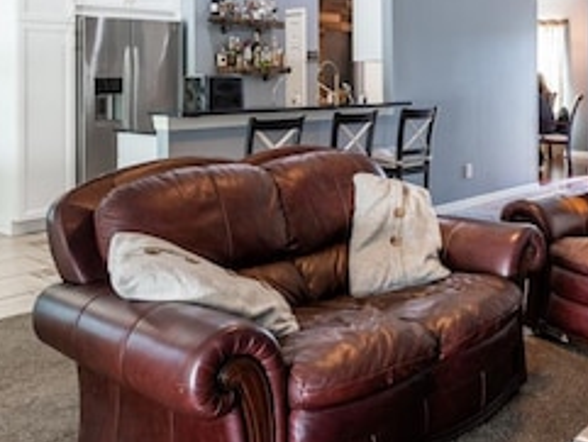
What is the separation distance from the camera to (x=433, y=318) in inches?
94.8

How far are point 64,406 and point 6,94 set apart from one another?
3853 millimetres

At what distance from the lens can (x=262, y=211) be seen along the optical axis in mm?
2690

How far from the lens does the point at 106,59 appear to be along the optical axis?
21.2ft

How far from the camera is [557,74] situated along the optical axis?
11.4 metres

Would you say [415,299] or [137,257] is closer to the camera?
[137,257]

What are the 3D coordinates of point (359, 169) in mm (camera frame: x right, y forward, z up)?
(286, 3033, 221)

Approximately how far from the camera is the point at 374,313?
2.43 meters

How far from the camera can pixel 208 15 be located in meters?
7.22

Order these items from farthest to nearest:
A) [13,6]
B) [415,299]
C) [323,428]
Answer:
[13,6], [415,299], [323,428]

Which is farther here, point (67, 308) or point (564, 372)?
point (564, 372)

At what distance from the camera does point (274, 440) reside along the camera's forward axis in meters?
1.97

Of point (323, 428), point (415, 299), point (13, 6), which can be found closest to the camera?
point (323, 428)

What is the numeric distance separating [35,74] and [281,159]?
395cm

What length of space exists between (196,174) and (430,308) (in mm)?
927

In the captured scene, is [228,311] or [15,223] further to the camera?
[15,223]

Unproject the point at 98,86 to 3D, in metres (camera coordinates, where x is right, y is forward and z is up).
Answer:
(-1.63, 6.47, 1.18)

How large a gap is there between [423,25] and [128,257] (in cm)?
488

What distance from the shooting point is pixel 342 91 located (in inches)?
268

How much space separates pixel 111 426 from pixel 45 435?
621mm

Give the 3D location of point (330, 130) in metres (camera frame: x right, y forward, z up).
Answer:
(0.31, 5.73, 0.73)

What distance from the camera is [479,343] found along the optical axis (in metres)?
2.52

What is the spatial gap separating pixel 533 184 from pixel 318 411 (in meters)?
6.36
